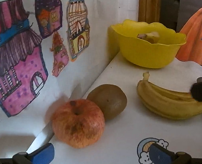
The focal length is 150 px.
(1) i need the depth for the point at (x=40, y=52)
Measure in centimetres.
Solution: 16.0 centimetres
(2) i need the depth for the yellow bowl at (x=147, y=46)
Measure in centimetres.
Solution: 33.7 centimetres
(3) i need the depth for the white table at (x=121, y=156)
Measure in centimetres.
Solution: 17.6 centimetres
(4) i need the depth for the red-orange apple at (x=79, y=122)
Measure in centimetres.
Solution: 16.1 centimetres
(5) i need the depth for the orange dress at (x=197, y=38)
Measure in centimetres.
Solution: 65.5 centimetres
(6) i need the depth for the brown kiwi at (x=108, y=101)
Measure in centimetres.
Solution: 21.9 centimetres
